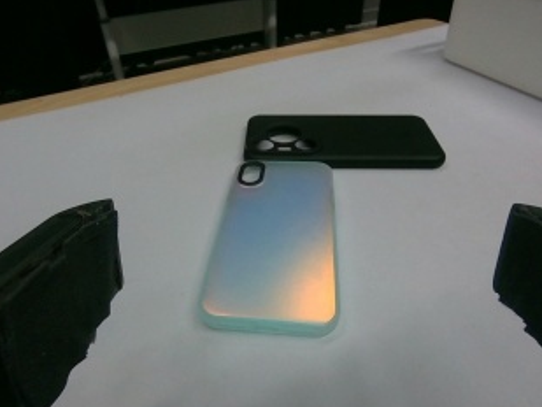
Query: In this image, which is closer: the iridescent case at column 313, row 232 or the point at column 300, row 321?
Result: The point at column 300, row 321 is closer.
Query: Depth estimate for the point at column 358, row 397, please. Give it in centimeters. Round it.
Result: 17 centimeters, roughly.
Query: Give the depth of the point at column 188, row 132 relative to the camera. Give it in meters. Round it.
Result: Depth: 0.36 meters.
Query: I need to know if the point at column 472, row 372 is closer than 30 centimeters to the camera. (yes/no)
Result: Yes.
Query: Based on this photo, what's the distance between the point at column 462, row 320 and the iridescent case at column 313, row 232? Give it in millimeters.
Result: About 95 millimeters, straight-line.
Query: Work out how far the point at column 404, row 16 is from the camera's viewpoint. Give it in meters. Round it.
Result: Estimated at 1.44 meters.
